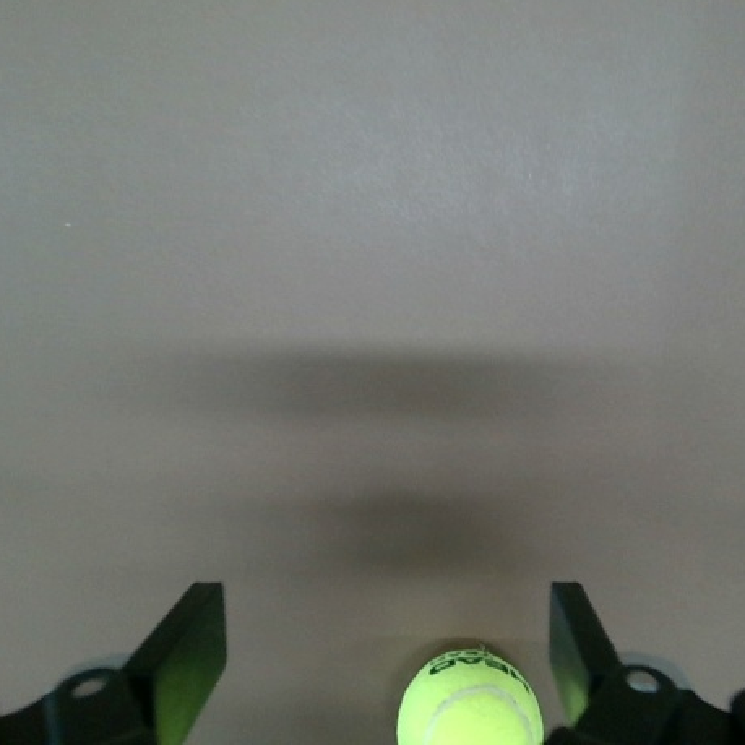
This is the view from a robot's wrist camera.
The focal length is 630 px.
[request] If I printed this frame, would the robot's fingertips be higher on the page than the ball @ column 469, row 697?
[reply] Yes
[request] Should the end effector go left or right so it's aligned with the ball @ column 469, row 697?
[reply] Right
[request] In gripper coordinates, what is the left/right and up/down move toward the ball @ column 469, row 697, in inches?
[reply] Right by 1.1 in / down by 3.6 in
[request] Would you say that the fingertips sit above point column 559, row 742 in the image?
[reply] Yes
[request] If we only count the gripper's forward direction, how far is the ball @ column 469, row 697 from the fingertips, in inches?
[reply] About 3.9 in
